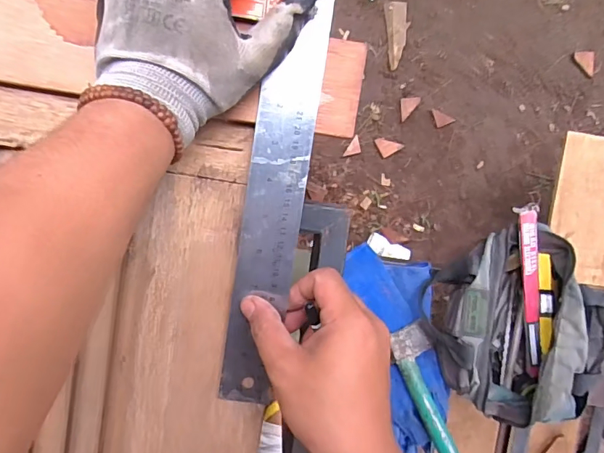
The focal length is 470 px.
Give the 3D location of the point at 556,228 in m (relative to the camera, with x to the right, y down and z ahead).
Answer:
(0.656, 0.004, 1.215)

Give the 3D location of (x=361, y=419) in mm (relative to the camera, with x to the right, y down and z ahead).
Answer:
(35, 113, 279)

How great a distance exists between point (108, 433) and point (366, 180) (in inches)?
48.28

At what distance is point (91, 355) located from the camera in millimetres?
357

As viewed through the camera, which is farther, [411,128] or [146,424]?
[411,128]

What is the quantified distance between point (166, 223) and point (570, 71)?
1.534m

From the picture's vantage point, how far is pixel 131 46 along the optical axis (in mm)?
269

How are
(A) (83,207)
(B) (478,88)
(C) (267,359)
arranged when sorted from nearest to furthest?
(A) (83,207) < (C) (267,359) < (B) (478,88)

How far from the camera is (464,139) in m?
1.488

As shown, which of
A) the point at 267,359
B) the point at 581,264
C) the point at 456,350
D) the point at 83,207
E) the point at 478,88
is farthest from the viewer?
the point at 478,88

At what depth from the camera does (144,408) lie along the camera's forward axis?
35.1 cm

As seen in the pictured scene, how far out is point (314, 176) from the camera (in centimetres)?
148.6

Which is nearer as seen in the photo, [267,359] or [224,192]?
[267,359]

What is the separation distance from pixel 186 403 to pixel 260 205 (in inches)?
6.19

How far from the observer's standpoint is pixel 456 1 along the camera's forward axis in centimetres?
139.6

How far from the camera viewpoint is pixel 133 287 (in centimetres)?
35.7

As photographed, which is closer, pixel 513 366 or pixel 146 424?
pixel 146 424

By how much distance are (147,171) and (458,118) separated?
4.583 feet

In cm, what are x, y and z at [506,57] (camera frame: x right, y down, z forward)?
(63.1, -52.1, 144.9)

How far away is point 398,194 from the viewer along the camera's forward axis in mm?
1509

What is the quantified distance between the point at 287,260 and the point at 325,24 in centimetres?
16.3

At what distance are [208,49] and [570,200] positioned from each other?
1.210m

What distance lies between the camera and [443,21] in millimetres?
1420
